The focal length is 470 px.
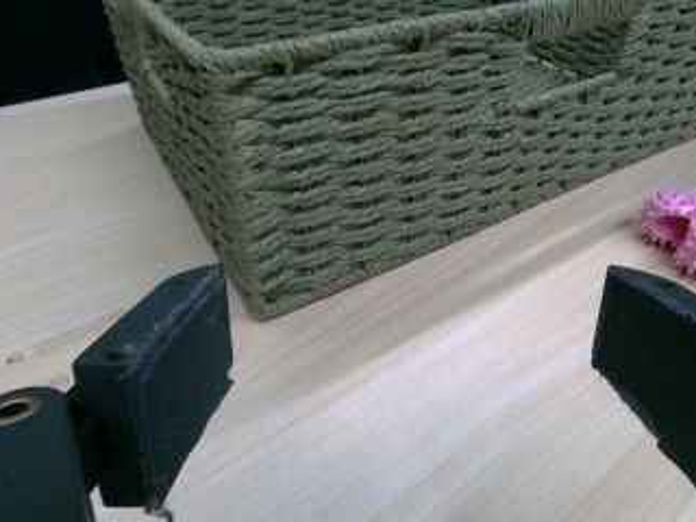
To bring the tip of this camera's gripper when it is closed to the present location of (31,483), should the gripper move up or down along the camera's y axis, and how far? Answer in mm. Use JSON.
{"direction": "down", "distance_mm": 16}

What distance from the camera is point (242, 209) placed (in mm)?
194

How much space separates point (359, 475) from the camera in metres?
0.18

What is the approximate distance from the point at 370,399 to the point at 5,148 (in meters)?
0.35

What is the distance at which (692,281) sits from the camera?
242mm

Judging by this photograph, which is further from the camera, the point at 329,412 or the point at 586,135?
the point at 586,135

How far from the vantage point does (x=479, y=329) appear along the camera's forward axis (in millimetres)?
224

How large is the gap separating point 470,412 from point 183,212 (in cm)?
21.1

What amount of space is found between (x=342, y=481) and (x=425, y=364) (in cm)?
6.3

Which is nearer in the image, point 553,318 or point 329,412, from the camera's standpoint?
point 329,412

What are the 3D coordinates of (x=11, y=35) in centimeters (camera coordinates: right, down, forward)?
(-66.3, -44.6, 96.3)

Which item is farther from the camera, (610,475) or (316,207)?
(316,207)

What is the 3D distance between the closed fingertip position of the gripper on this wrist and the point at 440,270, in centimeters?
14.7

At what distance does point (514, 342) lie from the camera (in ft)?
0.71

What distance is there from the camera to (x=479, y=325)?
0.23 meters

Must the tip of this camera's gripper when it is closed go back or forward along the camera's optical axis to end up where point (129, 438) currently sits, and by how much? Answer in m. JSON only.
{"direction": "back", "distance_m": 0.043}

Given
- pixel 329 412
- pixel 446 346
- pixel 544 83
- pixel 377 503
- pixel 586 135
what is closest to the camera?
pixel 377 503

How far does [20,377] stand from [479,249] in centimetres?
23.3

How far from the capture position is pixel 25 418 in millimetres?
63

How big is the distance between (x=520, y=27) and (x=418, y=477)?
0.20 meters

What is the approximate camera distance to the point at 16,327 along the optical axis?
0.24 metres

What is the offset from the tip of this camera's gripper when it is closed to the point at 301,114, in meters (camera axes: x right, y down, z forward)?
(-0.033, -0.064, 0.070)

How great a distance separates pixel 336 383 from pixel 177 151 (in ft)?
0.54

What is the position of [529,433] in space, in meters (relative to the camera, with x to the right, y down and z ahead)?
(0.072, 0.069, 0.184)

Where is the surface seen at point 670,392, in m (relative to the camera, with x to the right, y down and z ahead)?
(0.055, 0.022, 0.077)

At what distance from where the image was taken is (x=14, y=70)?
99.6 centimetres

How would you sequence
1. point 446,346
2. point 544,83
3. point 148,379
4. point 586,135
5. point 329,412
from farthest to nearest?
point 544,83 → point 586,135 → point 446,346 → point 329,412 → point 148,379
